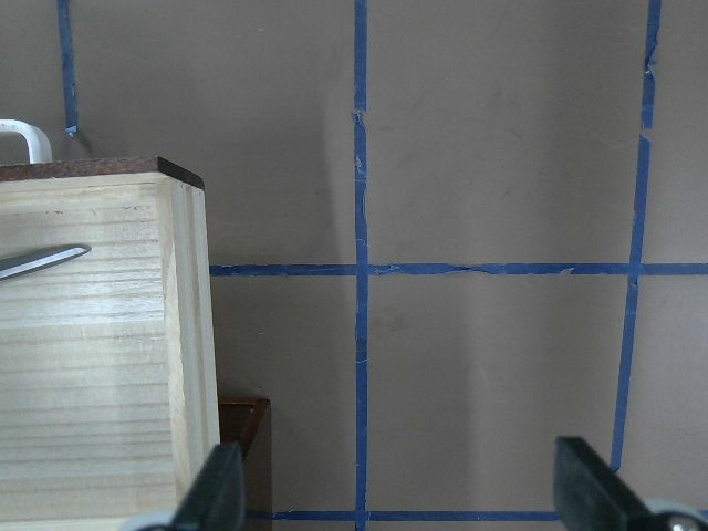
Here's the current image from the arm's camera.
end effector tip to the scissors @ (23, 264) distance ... 30 cm.
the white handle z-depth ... 31 cm.
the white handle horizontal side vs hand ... Left.
